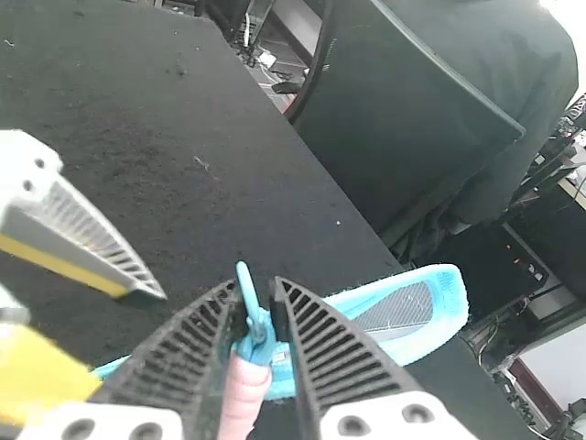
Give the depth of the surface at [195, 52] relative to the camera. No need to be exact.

0.60 m

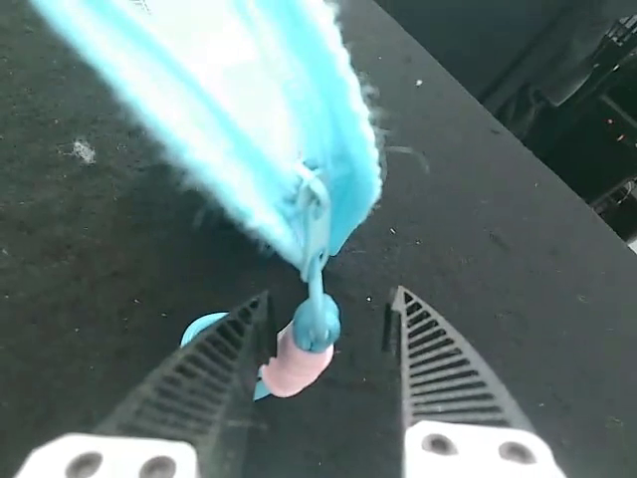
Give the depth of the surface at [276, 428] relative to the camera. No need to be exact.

0.20 m

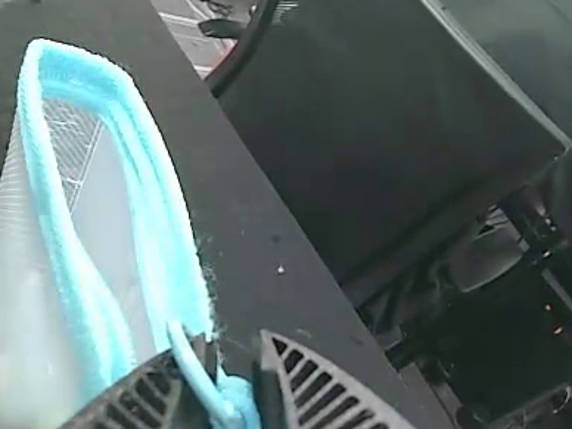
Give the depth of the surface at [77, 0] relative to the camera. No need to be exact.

0.56 m

